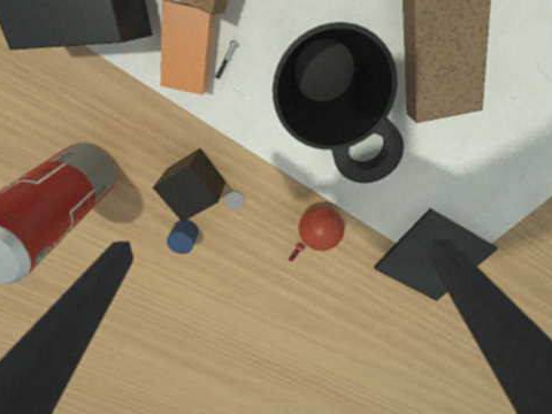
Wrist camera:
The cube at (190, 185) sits 11 in from the camera.
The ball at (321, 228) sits 12 in from the camera.
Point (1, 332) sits 18 in from the camera.
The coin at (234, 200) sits 13 in from the camera.
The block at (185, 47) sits 10 in from the camera.
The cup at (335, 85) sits 11 in from the camera.
